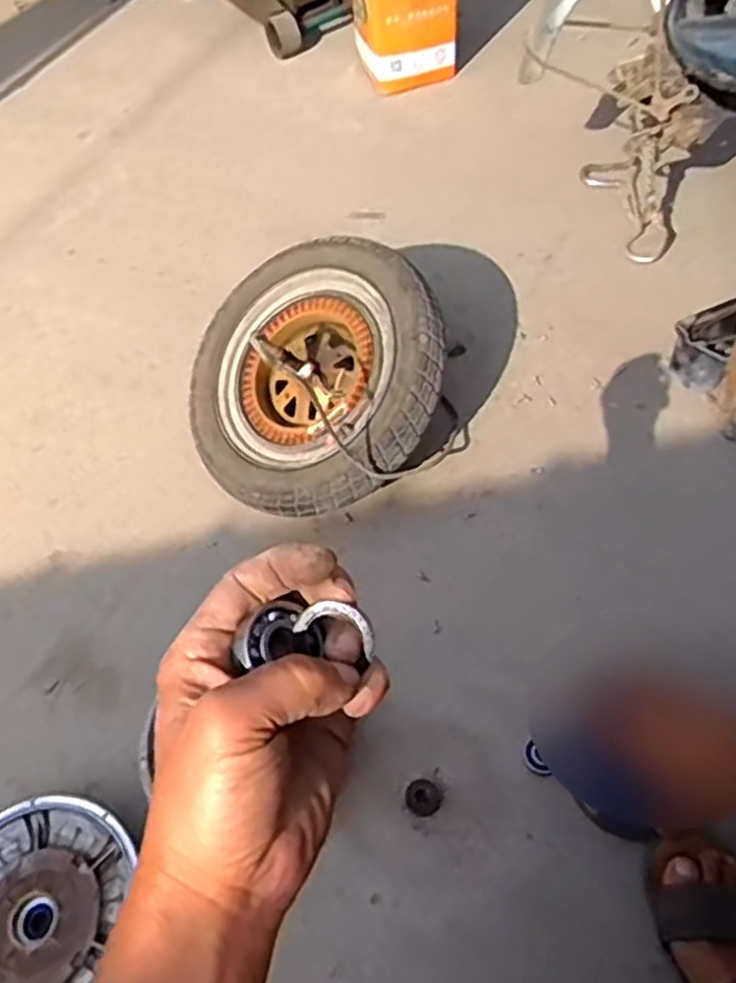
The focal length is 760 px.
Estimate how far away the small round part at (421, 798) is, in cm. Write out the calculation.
Edges: (403, 797), (443, 797)
Physical size: about 4.1 cm
Size in pixels = 443 - 403 = 40 px
Depth = focal length * physical size / size in pixels = 760 * 4.1 / 40 = 77.9 cm
